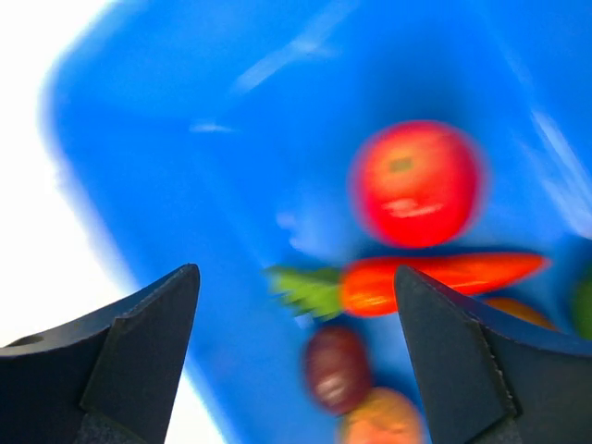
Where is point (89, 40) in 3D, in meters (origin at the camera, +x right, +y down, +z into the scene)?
(-0.117, -0.103, 0.199)

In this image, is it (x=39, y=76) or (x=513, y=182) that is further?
(x=39, y=76)

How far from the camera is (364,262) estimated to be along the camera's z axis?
27.6cm

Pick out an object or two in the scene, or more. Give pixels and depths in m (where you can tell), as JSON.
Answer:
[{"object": "red round", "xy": [416, 183], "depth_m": 0.210}, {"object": "carrot", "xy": [444, 276]}]

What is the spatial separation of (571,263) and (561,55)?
0.456 feet

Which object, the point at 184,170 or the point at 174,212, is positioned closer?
the point at 174,212

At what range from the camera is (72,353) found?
67mm

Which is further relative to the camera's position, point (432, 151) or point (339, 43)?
point (339, 43)

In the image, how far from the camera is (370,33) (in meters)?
0.27

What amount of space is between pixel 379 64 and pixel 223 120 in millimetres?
136

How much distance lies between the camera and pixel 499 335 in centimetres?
7.7

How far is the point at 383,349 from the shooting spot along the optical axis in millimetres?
301

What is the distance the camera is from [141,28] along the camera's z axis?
0.20 metres

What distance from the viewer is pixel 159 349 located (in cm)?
10.8

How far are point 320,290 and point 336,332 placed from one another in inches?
1.35

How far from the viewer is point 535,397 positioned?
62 millimetres

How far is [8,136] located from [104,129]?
0.24 meters

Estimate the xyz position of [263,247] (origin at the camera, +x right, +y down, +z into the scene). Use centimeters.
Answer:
(-3.2, 1.9, 31.9)
